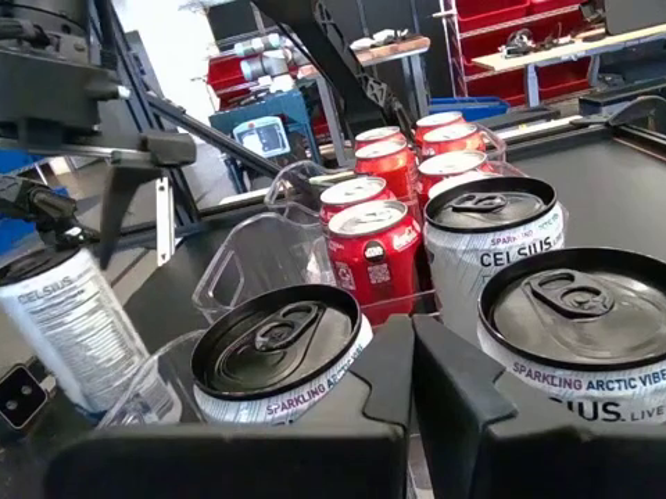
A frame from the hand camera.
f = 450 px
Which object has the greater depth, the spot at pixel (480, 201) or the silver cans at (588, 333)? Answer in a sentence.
Of the spot at pixel (480, 201) and the silver cans at (588, 333), the more distant from the viewpoint is the spot at pixel (480, 201).
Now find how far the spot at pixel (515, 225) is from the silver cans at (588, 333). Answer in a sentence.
The Euclidean distance from the silver cans at (588, 333) to the spot at pixel (515, 225) measures 6.4 centimeters.
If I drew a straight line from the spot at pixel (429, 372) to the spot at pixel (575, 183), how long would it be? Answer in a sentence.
Between the spot at pixel (429, 372) and the spot at pixel (575, 183), the distance is 59.8 centimeters.
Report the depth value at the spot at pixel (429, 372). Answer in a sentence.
In this image, the depth of the spot at pixel (429, 372) is roughly 8.2 centimeters.
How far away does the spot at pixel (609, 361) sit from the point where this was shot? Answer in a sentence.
Along the camera's viewing axis, the spot at pixel (609, 361) is 9.2 centimeters out.
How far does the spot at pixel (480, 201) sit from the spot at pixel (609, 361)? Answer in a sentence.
Taking depth into account, the spot at pixel (609, 361) and the spot at pixel (480, 201) are 10.7 centimeters apart.
